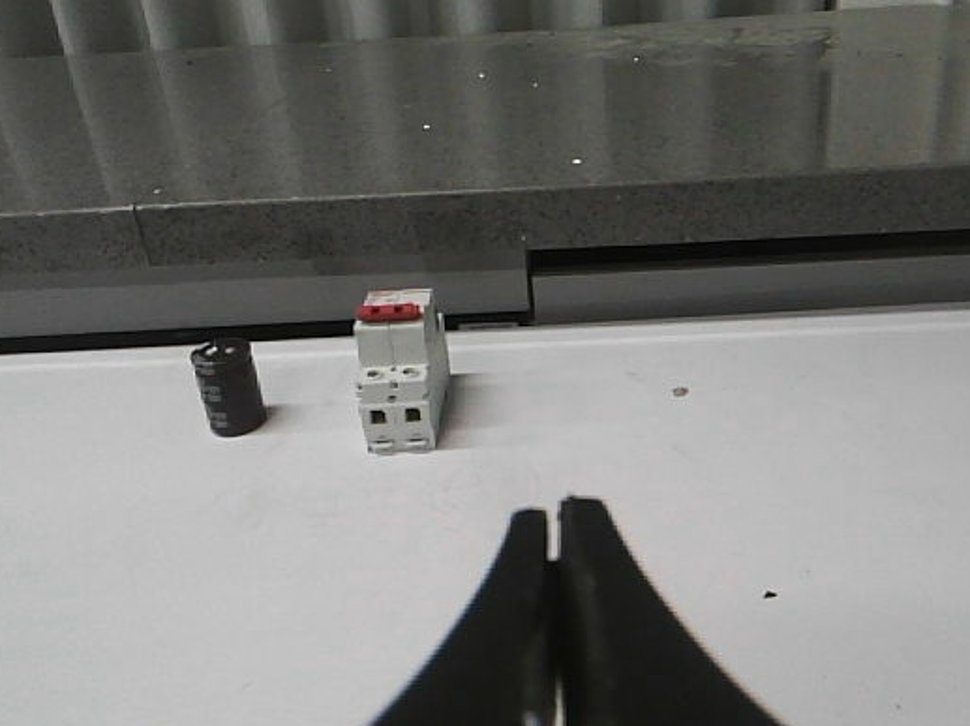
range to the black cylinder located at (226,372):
48.1 cm
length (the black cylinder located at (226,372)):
5.1 cm
